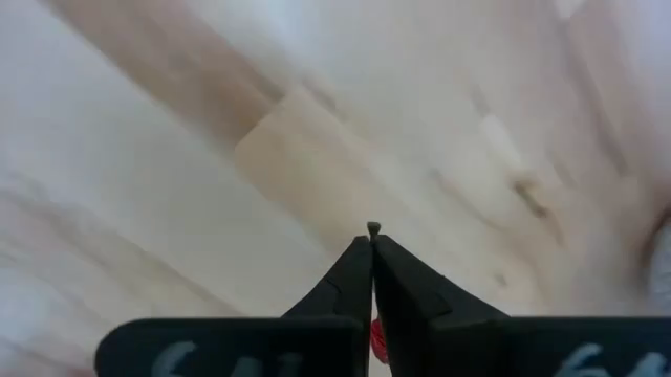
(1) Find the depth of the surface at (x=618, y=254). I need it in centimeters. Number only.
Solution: 18.6
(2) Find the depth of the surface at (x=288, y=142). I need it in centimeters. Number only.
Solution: 11.9
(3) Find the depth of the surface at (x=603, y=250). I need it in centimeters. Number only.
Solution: 18.2
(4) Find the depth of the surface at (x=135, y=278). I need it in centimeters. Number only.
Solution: 12.0
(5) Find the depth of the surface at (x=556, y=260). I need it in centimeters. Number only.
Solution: 17.4
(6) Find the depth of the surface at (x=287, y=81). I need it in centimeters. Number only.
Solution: 11.3
